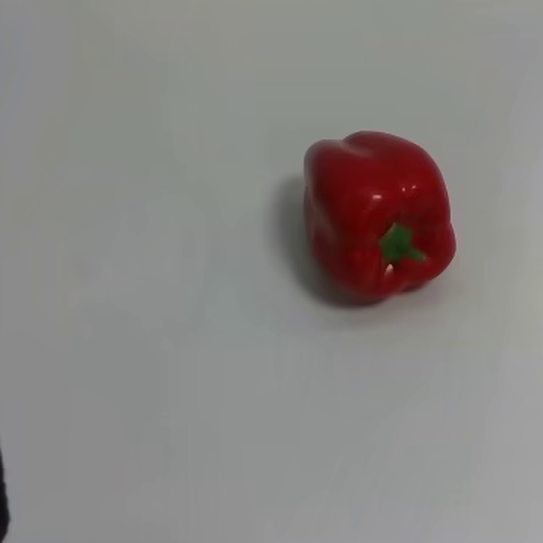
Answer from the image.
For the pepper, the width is 73 mm.
